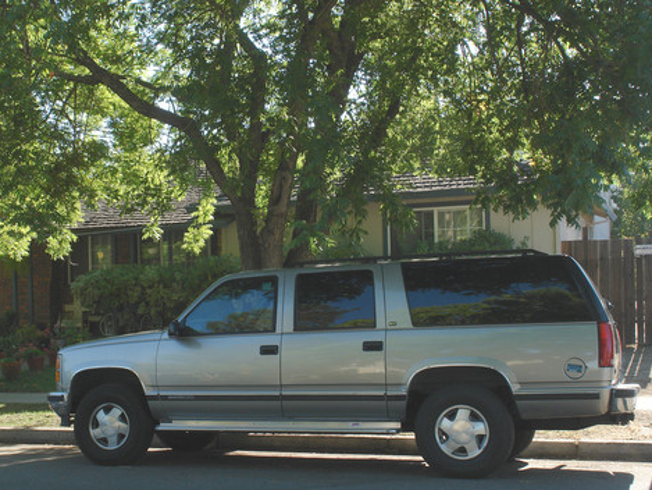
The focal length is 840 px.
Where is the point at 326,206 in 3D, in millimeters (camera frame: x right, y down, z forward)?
(-1, -395, 8711)

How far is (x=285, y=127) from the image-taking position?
30.2 feet

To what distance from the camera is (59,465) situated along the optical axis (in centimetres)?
845

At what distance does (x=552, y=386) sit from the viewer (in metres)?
7.05

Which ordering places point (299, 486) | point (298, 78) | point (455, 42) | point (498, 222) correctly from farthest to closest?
point (498, 222), point (455, 42), point (298, 78), point (299, 486)

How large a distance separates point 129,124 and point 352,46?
14.8 feet

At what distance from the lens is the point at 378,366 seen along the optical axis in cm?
741

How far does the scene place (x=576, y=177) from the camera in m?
8.13

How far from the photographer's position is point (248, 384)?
776 cm

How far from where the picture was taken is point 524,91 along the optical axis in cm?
1031

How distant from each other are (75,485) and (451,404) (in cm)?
336

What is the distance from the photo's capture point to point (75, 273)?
21.8m

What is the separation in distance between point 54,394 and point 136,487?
1610mm

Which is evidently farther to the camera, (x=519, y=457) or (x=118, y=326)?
(x=118, y=326)

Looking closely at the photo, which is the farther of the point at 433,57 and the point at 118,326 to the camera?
the point at 118,326

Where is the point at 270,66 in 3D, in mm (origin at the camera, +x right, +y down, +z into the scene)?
(-646, -2074, 9763)

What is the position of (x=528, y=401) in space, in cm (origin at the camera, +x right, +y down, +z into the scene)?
(169, 130, 710)

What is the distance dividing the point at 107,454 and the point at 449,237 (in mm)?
10305

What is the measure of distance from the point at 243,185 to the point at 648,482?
5.71 m

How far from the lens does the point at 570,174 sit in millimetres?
8263

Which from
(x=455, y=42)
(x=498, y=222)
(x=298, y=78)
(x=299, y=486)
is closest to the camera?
(x=299, y=486)

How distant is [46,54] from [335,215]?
4.16 m

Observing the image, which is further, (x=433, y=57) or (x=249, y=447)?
(x=433, y=57)
